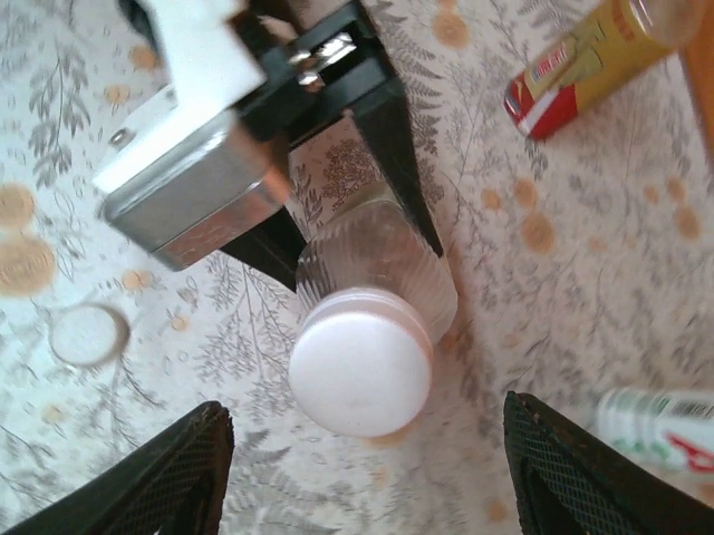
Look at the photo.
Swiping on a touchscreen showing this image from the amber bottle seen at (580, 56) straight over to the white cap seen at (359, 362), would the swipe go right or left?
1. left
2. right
1. left

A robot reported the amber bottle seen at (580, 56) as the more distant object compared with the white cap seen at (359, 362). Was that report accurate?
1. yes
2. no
1. yes

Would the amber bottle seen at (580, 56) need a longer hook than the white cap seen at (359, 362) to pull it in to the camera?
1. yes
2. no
1. yes

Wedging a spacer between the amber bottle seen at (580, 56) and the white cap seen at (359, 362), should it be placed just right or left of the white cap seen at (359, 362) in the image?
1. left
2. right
2. right

